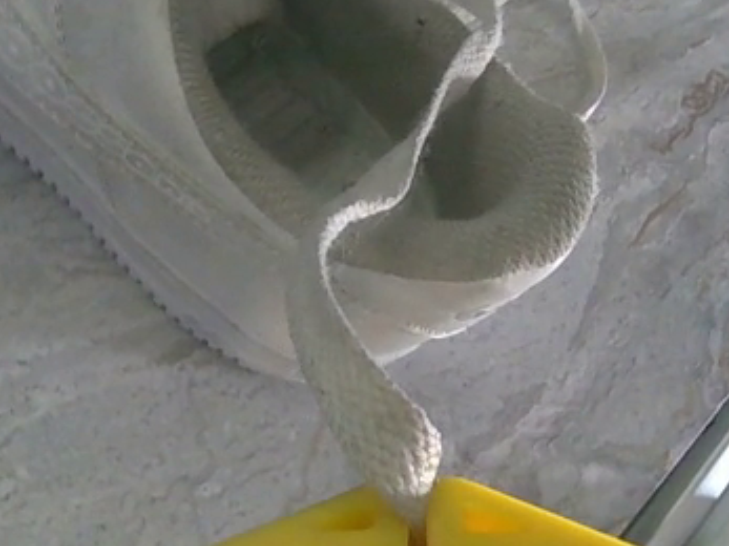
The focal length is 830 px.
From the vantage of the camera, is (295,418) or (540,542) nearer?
(540,542)

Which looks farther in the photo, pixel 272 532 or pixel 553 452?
pixel 553 452

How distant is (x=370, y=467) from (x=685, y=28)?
0.29m

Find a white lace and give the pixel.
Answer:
(366, 393)

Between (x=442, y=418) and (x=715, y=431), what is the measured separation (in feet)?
0.34

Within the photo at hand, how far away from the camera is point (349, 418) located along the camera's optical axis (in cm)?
8.6

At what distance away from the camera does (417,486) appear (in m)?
0.08

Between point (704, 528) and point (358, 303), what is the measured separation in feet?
0.60

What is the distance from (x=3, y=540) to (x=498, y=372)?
0.14 m

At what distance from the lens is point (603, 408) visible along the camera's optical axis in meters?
0.27

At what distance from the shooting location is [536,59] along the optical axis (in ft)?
0.95

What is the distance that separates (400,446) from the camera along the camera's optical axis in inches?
3.31

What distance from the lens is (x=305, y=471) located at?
0.770ft

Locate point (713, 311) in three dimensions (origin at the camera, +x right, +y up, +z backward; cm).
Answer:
(12.6, -1.4, -29.3)

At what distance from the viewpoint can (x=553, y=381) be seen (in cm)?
26.6

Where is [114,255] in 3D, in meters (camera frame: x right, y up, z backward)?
(-0.067, 0.005, -0.225)

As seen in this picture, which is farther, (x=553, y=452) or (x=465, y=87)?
(x=553, y=452)

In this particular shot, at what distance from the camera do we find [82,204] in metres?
0.22
